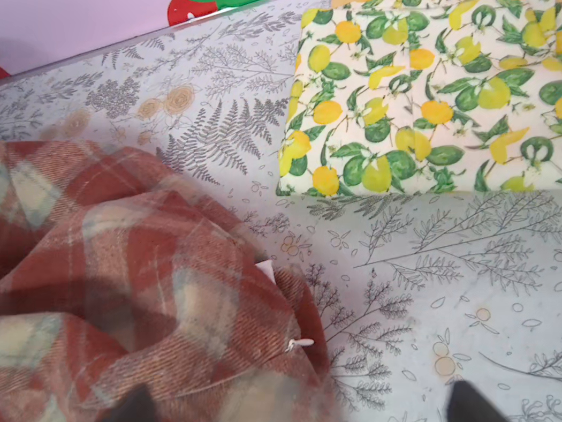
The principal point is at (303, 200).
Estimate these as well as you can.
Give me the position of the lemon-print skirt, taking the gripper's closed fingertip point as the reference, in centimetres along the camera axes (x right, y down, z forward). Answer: 11.1, -12.5, 18.2
